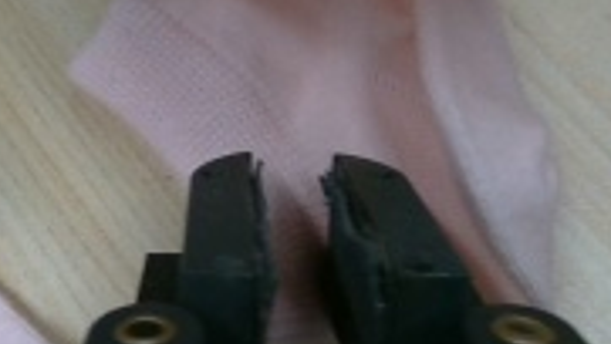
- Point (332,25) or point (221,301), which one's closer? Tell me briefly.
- Looks like point (221,301).
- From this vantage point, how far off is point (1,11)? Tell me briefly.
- Somewhere near 13.6 cm.
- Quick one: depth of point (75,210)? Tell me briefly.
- The camera is 12.0 cm from point (75,210).
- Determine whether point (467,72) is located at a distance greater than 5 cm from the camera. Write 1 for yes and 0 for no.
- 1
